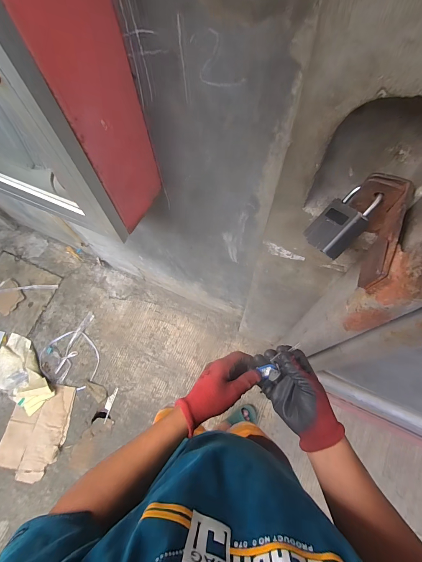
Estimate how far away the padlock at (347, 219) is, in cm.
39.6
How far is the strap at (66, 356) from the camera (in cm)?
147.8
